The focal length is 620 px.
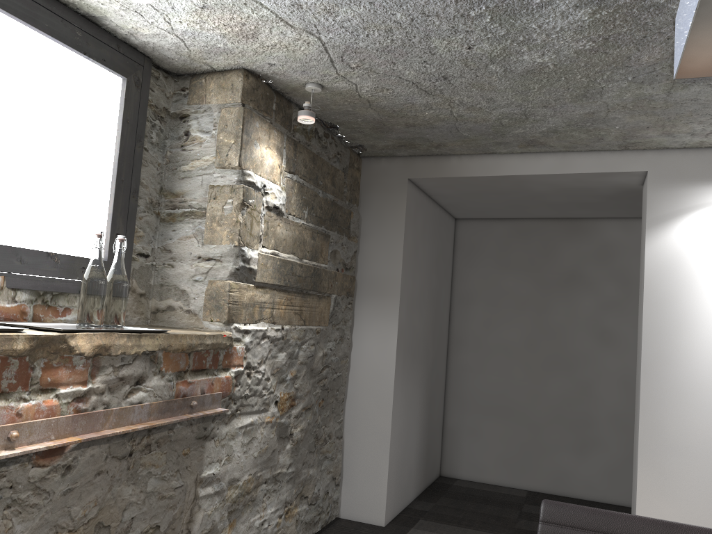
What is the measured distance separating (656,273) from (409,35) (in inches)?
73.7

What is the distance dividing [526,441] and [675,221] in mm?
2126

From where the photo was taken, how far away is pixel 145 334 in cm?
195

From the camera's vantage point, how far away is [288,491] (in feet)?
9.71

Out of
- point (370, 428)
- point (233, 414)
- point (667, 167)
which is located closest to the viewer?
point (233, 414)

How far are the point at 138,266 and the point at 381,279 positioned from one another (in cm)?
157

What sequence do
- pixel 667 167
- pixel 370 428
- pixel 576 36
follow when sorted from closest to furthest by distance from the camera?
pixel 576 36, pixel 667 167, pixel 370 428

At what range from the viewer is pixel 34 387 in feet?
5.20

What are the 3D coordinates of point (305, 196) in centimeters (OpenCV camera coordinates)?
(-25, -35, 304)

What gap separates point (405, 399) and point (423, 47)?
2259 millimetres

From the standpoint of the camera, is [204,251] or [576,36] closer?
[576,36]

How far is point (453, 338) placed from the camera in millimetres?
4837

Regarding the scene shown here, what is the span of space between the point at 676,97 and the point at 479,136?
960mm

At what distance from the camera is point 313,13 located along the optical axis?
2.02 metres

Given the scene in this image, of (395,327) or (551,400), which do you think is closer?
(395,327)

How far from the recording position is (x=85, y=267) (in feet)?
7.25

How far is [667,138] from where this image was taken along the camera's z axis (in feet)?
9.85

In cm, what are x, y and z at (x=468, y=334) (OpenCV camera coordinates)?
(87, 53, 480)

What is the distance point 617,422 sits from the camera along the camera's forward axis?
436 cm

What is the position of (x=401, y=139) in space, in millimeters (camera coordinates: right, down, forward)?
(248, -695, 3358)

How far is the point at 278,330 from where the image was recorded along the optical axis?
2809 millimetres

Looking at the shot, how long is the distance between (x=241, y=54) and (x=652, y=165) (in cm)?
216

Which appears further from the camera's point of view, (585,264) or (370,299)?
(585,264)
